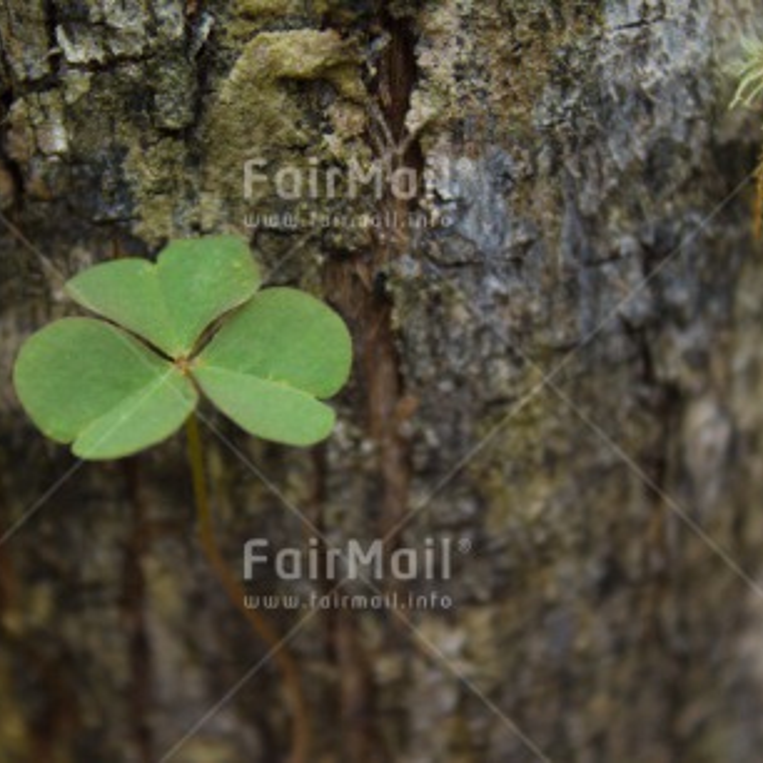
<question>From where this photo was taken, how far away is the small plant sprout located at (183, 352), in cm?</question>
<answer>20.1 centimetres</answer>
